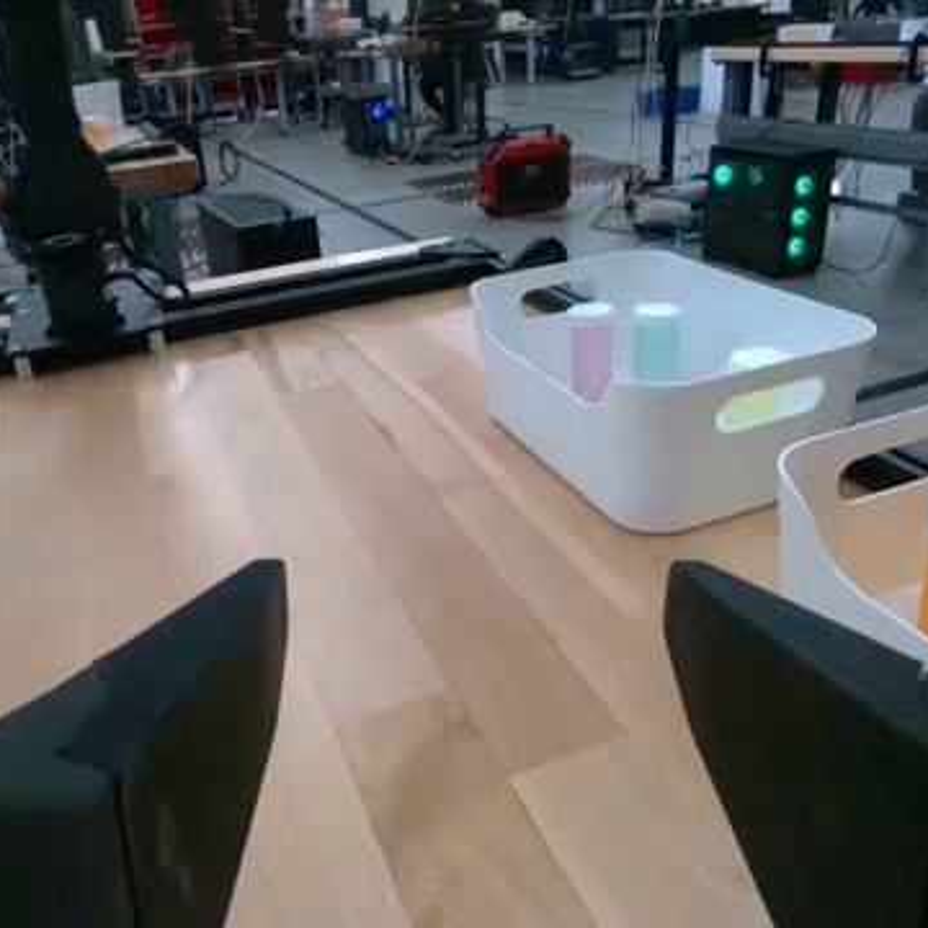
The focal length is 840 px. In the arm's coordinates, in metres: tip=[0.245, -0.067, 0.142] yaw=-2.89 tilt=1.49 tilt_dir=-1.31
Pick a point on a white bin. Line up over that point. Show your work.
White bin: pixel (668, 473)
Going straight down, the gripper lands: below the image
Gap right in the image ≈ 0.100 m
Gap up in the image ≈ 0.250 m
Image right, in the arm's axes = (cos(yaw), sin(yaw)) = (cos(-2.89), sin(-2.89)) = (-0.969, -0.249)
Image up, in the arm's axes = (-sin(yaw), cos(yaw)) = (0.249, -0.969)
Move = gap right · image right + gap up · image up = 0.100 · (-0.969, -0.249) + 0.250 · (0.249, -0.969) = (-0.035, -0.267) m
Goal = tip + move = (0.245, -0.067) + (-0.035, -0.267) = (0.210, -0.334) m
Distance to move = √((-0.035)² + (-0.267)²) = 0.269 m
Lined up before the move (within 0.02 m)? 0.269 ≥ 0.02, so no
